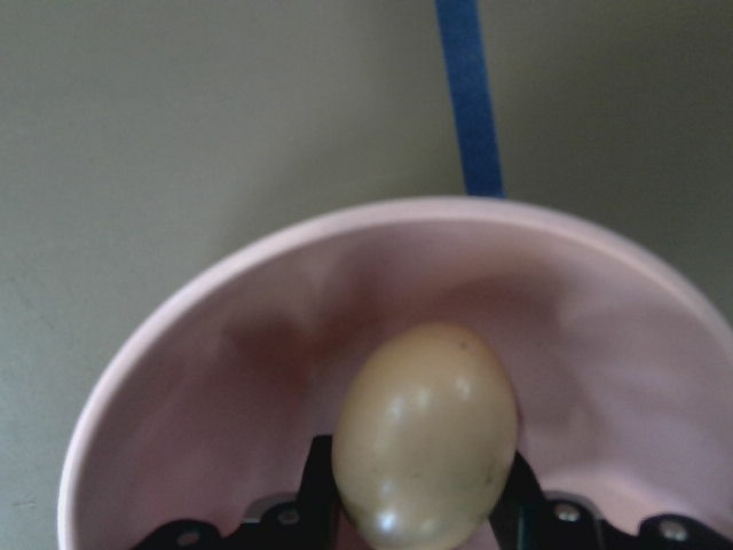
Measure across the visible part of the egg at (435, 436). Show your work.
True size: about 4.4 cm
Opposite edges: (333, 436), (517, 436)
Apparent size = 517 - 333 = 184 px
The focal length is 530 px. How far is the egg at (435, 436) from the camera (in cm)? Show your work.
Depth = focal length * true size / apparent size = 530 * 4.4 / 184 = 12.7 cm
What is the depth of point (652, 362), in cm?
12.7
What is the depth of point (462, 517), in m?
0.119
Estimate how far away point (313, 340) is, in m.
0.139
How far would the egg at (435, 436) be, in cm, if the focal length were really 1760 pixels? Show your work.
Depth = focal length * true size / apparent size = 1760 * 4.4 / 184 = 42.1 cm
